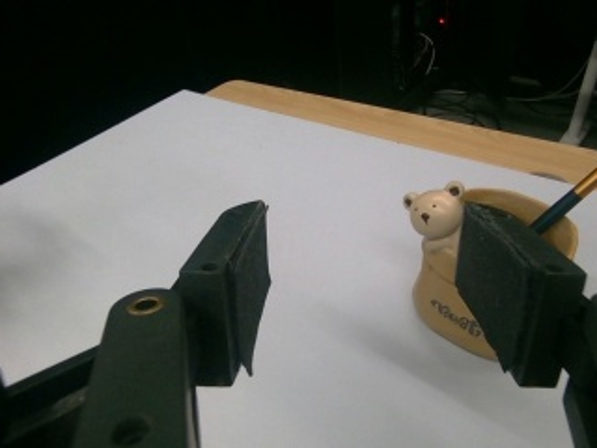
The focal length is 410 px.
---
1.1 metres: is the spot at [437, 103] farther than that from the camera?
Yep
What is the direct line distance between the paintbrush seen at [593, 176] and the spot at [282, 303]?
0.212 metres
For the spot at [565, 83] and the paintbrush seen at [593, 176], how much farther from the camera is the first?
1.505 metres
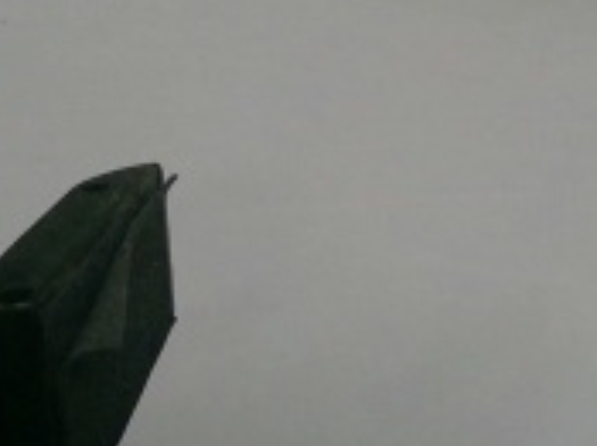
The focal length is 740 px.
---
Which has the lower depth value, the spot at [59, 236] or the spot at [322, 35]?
The spot at [59, 236]
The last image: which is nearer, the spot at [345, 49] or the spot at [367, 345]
The spot at [367, 345]
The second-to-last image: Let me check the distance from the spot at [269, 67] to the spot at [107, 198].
1.339 metres
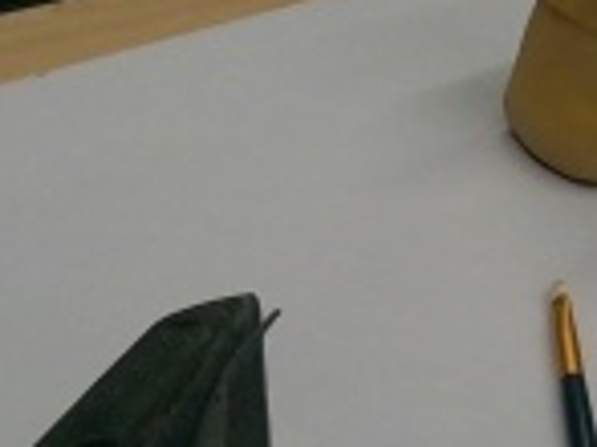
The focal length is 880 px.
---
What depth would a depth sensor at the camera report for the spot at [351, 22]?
0.443 metres
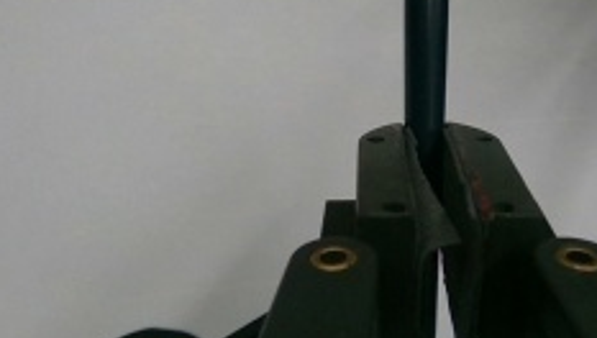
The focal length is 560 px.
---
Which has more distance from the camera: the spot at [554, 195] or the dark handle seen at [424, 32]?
The spot at [554, 195]
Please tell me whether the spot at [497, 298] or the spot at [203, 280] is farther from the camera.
The spot at [203, 280]
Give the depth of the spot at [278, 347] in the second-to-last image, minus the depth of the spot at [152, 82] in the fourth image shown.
0.053 metres
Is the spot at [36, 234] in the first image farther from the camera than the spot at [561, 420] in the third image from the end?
Yep
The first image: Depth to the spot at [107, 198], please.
0.463 metres
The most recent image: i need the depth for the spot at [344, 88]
0.216 metres
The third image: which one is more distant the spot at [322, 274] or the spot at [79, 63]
The spot at [79, 63]
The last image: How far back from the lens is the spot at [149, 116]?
0.209 metres
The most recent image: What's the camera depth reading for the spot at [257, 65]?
0.221 metres
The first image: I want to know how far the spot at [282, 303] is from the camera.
0.303 metres
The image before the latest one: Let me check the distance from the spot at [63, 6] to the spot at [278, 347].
0.291 metres
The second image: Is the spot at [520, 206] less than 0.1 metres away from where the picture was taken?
Nope
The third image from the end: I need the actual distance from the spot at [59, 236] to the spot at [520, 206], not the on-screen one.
0.184 metres
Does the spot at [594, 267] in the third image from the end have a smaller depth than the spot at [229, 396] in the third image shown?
Nope
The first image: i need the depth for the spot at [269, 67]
1.655 metres
